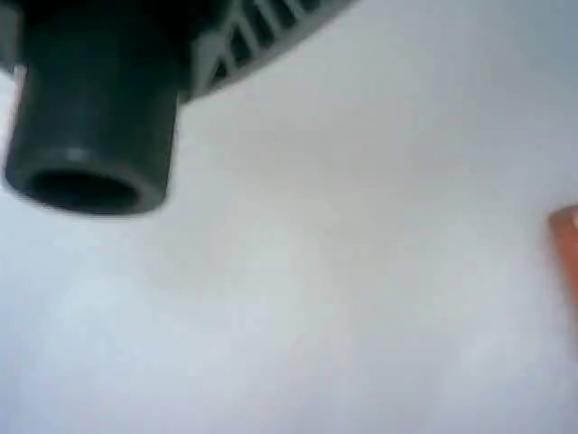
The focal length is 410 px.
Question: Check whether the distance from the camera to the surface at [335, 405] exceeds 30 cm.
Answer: No.

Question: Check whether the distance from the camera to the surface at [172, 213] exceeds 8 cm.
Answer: Yes.

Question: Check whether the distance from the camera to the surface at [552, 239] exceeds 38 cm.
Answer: No.

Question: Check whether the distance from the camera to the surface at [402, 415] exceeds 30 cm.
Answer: No.

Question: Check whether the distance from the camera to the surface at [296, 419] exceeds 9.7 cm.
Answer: Yes.

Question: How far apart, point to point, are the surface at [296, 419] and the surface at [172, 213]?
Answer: ~3.9 in

